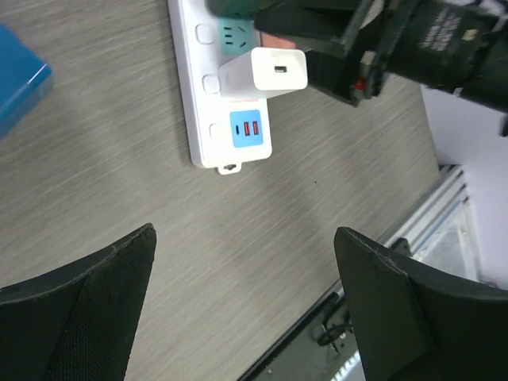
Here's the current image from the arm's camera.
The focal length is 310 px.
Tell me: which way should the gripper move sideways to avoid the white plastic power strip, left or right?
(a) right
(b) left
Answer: (a) right
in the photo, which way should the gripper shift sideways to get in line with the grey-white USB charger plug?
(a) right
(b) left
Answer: (a) right
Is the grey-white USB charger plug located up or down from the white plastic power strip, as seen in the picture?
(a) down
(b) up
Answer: (b) up
